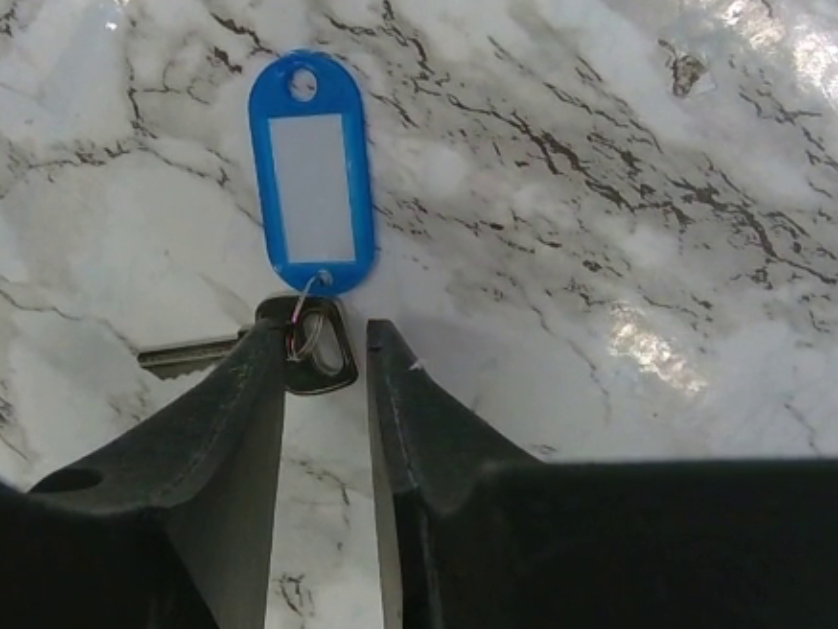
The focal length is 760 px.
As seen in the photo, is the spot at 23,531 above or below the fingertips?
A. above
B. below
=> B.
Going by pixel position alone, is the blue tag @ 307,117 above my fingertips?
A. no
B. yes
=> B.
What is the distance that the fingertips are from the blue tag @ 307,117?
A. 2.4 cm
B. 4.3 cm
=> B.
